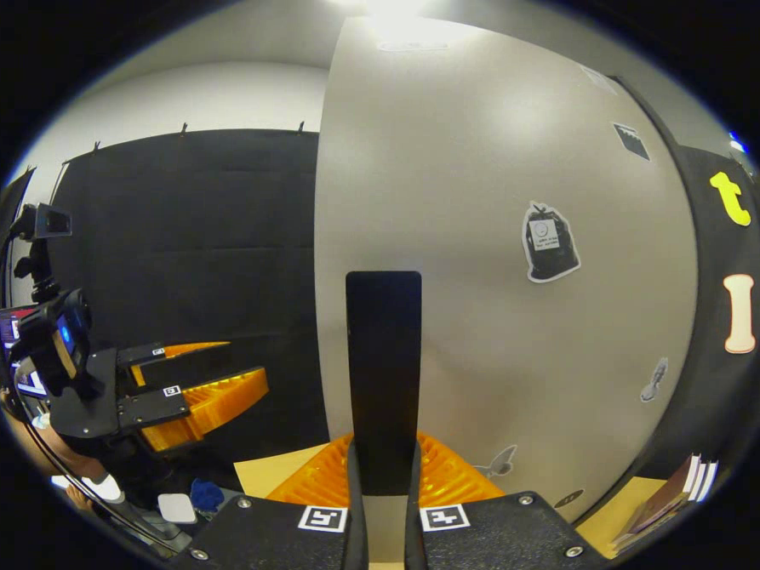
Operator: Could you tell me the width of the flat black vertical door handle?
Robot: Around 2.9 cm across.
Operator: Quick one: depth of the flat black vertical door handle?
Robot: It's 10.8 cm away.
